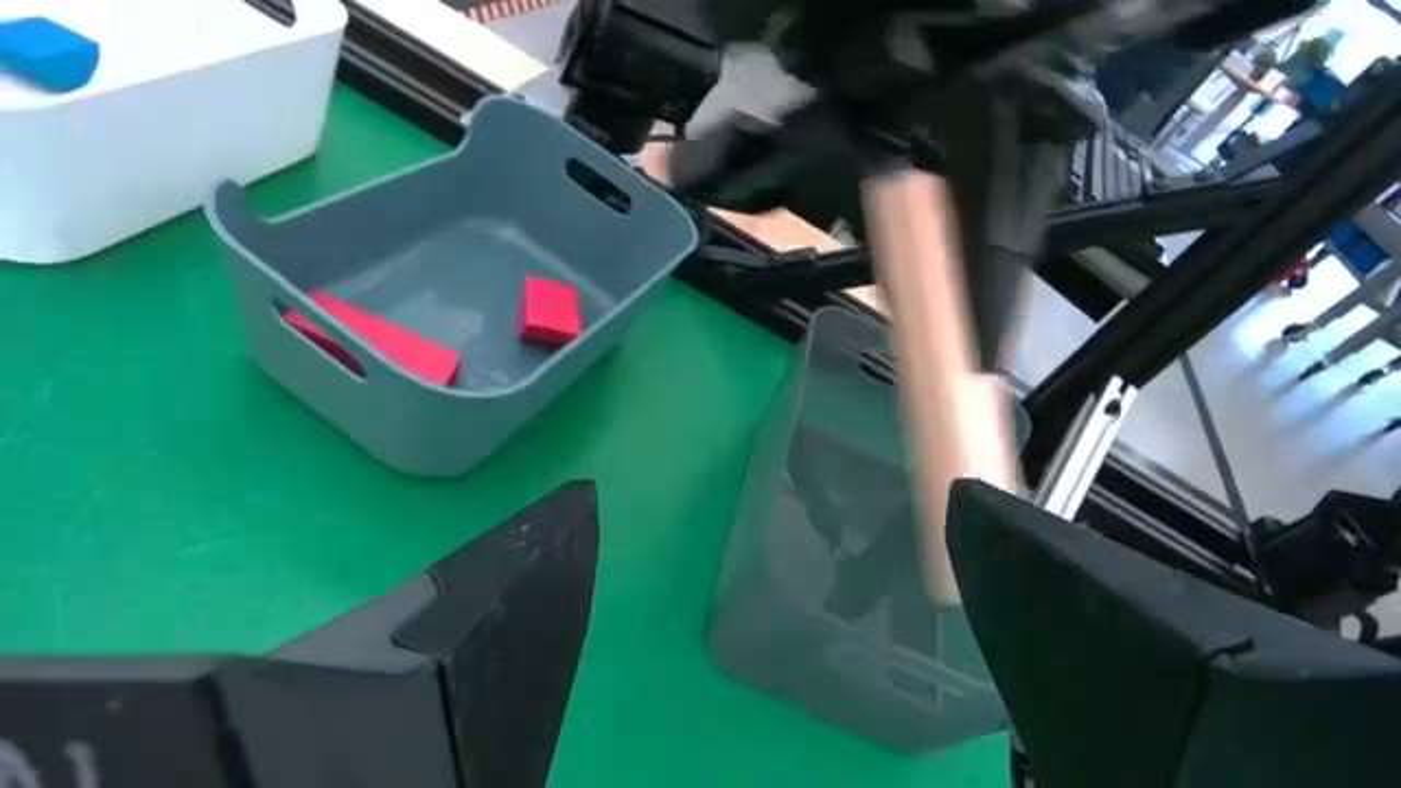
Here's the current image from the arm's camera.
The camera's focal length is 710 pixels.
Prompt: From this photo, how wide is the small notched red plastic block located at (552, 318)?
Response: Probably around 1.2 inches.

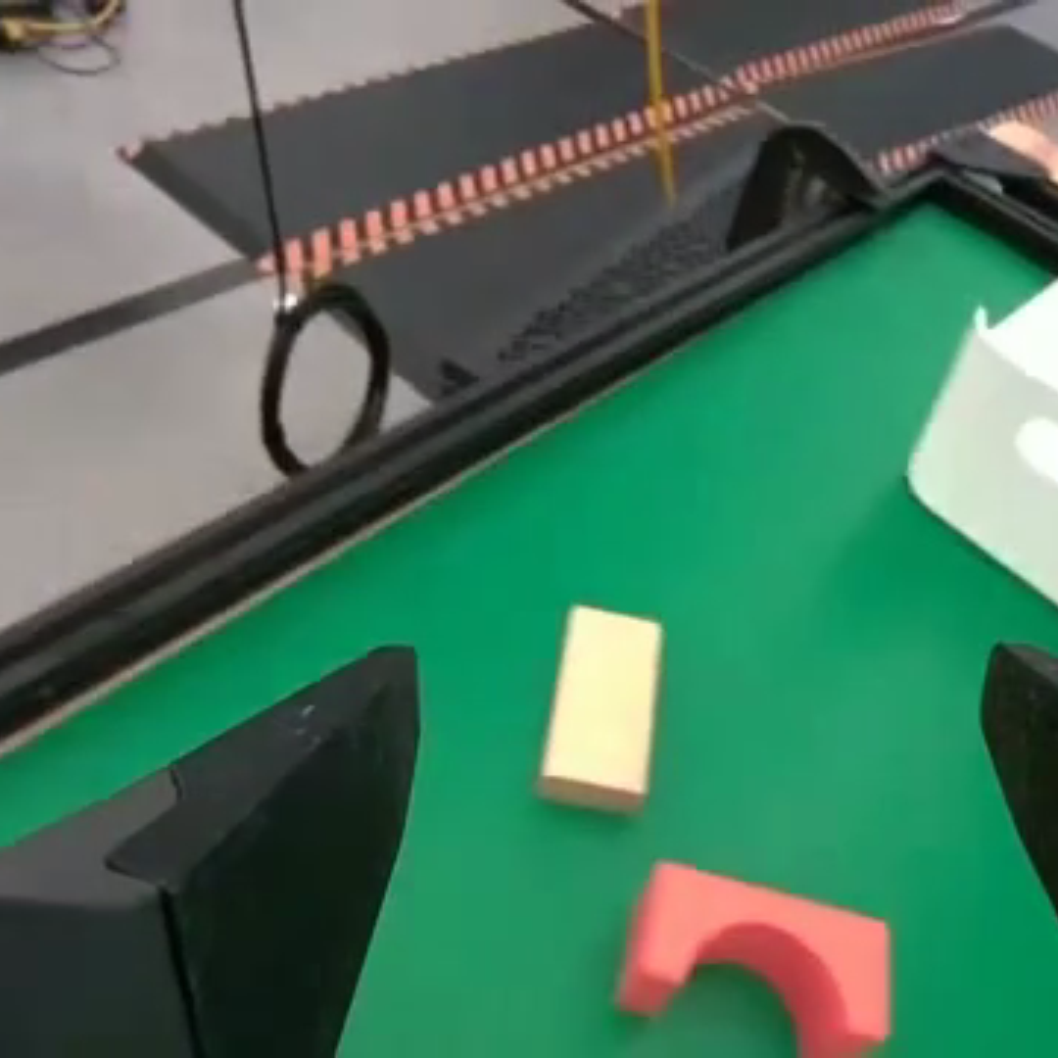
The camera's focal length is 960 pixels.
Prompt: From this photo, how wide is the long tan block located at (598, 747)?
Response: Probably around 1.2 inches.

